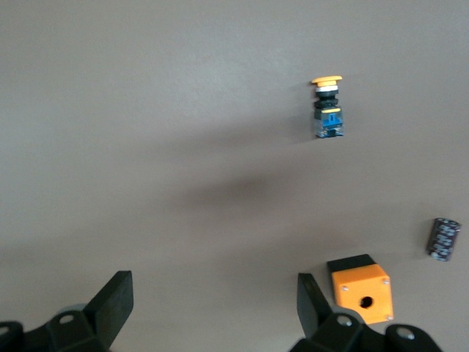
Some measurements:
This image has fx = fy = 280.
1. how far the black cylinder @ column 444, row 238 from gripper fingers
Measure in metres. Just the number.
0.429
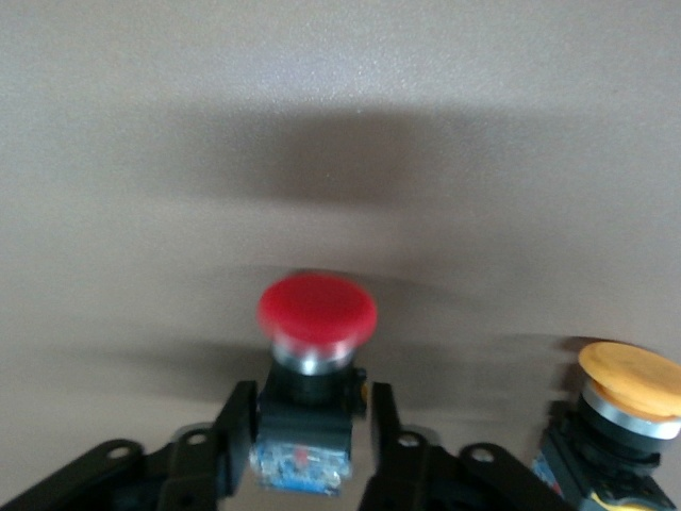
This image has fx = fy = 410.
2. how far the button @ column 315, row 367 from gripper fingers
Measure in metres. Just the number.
0.040
